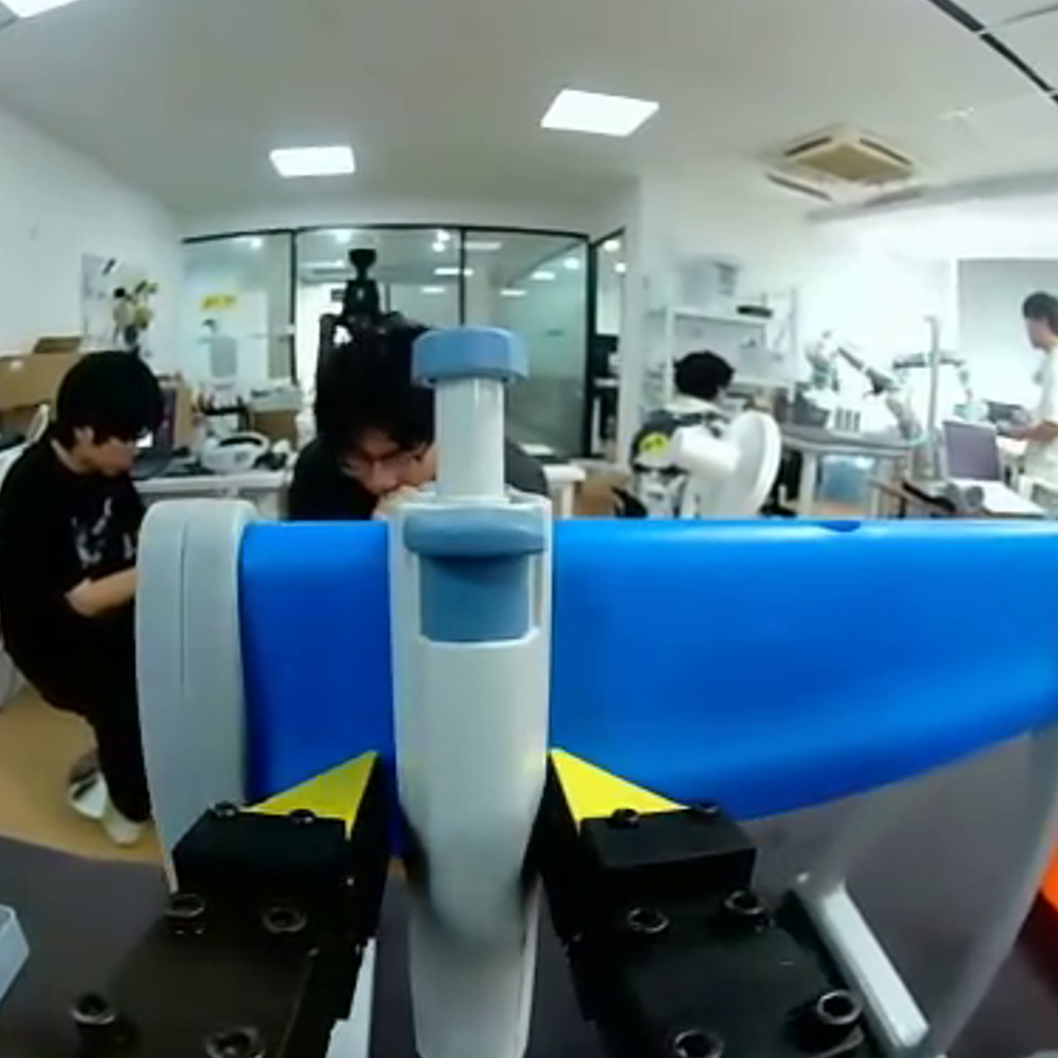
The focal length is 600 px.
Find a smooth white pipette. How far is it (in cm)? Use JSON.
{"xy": [471, 728], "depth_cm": 8.2}
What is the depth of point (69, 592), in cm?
105.5
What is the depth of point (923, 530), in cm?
12.3
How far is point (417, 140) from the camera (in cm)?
359.2
